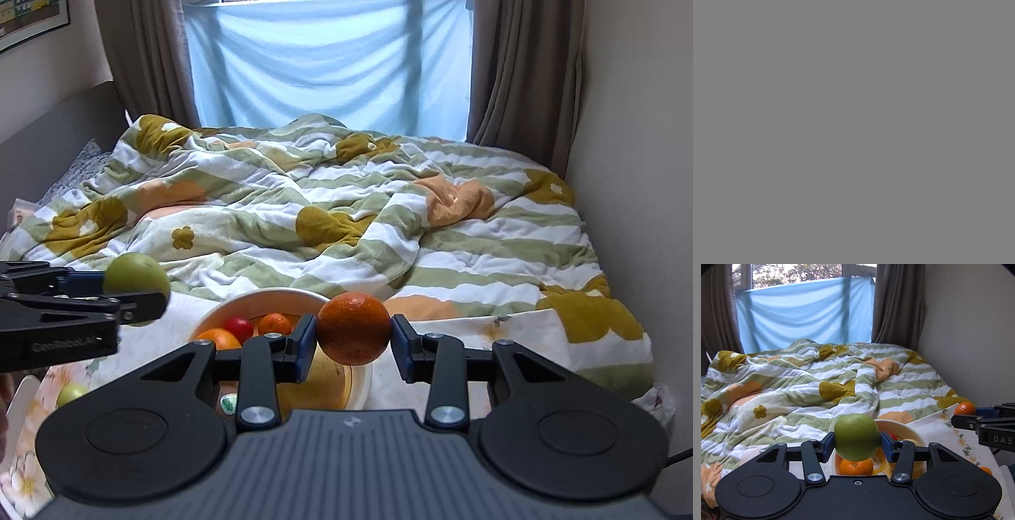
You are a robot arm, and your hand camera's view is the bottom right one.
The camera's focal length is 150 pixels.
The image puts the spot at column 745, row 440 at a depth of 46.6 centimetres.
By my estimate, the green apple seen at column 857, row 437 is 12.3 centimetres from the camera.
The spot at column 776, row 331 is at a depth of 109.3 centimetres.
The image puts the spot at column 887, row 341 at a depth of 127.7 centimetres.
